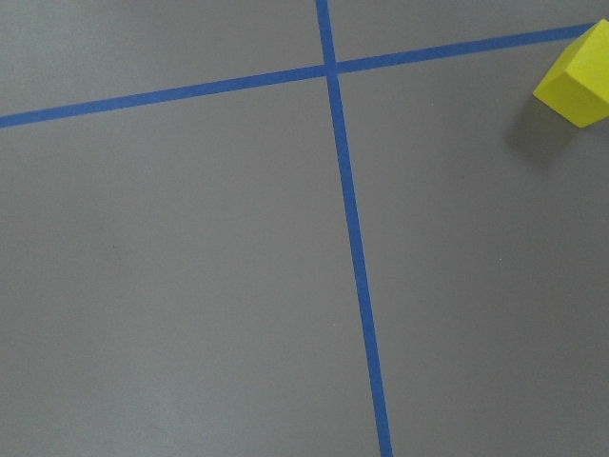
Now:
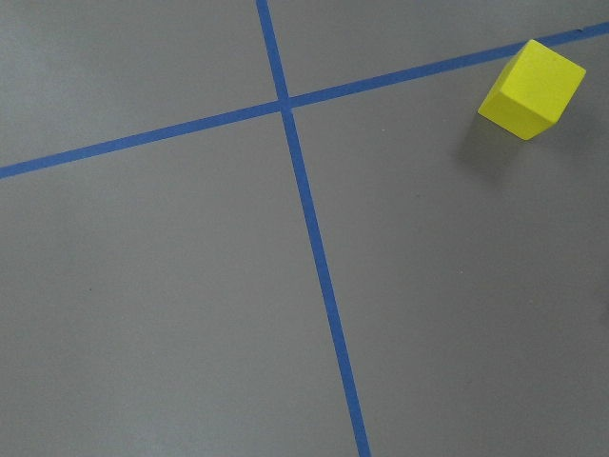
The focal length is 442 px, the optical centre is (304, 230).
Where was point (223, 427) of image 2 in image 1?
[240, 398]
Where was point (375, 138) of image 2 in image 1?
[422, 113]
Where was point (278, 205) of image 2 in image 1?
[315, 174]
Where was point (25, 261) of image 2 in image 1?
[47, 211]
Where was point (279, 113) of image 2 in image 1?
[324, 78]
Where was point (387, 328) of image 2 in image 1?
[418, 311]
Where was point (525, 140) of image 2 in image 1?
[580, 127]
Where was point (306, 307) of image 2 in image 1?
[336, 283]
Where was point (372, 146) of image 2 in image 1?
[419, 121]
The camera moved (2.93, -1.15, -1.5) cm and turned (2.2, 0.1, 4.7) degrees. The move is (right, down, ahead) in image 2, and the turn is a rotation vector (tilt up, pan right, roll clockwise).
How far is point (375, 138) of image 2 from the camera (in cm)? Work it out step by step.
Same point in image 1: (422, 113)
Lens distortion: small
With the camera's turn undone = (422, 113) rotated by (-2.2, -0.1, -4.7) degrees = (411, 122)
Disparity in x = 411 - 375 = 36 px
Pixels from centre = 411 - 304 = 107 px
Depth = (focal length * move right - pixels from centre * move ahead) / disparity = (442 * 2.93 - 107 * (-1.5)) / 36 = (1295.06 - (-160.5)) / 36 = 1455.56 / 36 = 40.4 cm
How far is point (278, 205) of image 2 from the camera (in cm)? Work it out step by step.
Same point in image 1: (315, 174)
Lens distortion: small
With the camera's turn undone = (315, 174) rotated by (-2.2, -0.1, -4.7) degrees = (310, 190)
Disparity in x = 310 - 278 = 32 px
Pixels from centre = 310 - 304 = 6 px
Depth = (focal length * move right - pixels from centre * move ahead) / disparity = (442 * 2.93 - 6 * (-1.5)) / 32 = (1295.06 - (-9)) / 32 = 1304.06 / 32 = 40.8 cm
